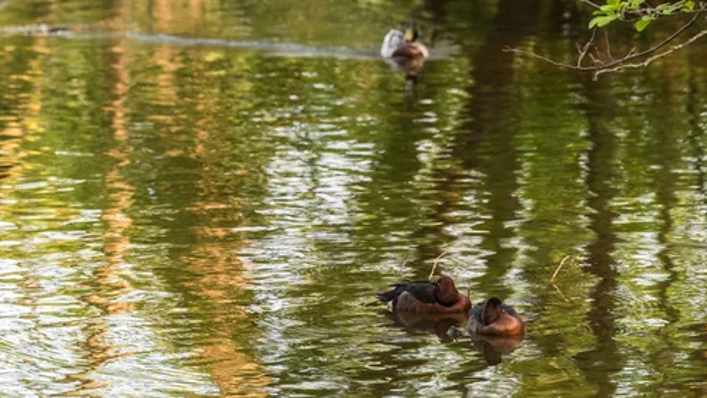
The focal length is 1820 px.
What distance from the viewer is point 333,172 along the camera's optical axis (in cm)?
2289

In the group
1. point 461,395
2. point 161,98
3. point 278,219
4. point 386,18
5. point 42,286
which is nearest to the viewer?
point 461,395

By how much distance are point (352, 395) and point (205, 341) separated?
1.92 m

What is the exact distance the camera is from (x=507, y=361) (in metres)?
14.2

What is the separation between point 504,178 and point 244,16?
63.5 ft

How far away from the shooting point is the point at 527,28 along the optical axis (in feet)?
133

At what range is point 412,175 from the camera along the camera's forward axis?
22.9 meters

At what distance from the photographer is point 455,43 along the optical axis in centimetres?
3778

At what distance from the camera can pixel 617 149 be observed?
81.1 feet

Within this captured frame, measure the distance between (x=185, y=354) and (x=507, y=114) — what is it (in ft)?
47.9

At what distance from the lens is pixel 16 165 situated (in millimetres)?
23594

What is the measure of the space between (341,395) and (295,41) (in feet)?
78.0

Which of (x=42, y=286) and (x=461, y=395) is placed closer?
(x=461, y=395)

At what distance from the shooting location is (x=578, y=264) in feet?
57.8

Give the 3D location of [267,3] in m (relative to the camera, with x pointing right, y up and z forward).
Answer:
(-2.10, 4.74, 44.12)

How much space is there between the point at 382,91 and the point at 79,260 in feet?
44.8

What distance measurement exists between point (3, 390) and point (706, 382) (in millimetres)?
5217

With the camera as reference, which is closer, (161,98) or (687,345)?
(687,345)

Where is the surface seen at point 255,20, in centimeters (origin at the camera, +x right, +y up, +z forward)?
(-216, 393, 4015)

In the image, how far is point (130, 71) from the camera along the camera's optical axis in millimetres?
32540

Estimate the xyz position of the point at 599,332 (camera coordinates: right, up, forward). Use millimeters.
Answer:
(2033, -1100, 15013)

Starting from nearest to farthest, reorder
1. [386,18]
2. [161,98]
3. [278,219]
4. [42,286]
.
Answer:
[42,286], [278,219], [161,98], [386,18]

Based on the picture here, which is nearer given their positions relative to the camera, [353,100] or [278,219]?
[278,219]
